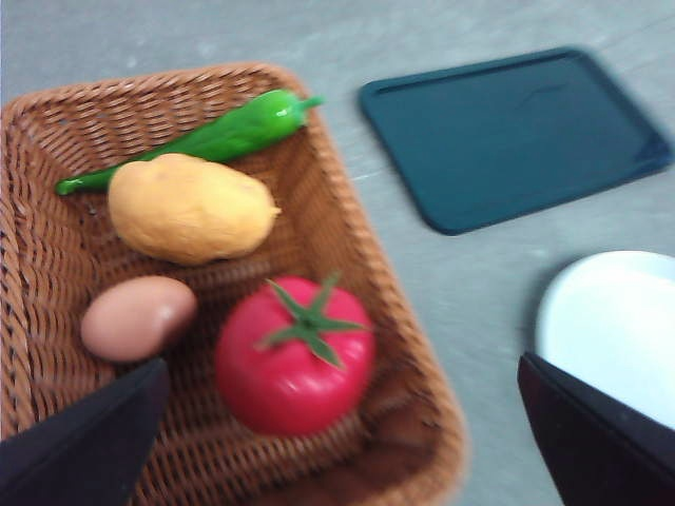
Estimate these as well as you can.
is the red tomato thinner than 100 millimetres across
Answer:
yes
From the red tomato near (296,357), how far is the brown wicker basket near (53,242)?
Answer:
165 millimetres
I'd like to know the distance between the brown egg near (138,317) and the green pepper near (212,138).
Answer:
128 millimetres
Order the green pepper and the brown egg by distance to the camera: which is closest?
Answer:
the brown egg
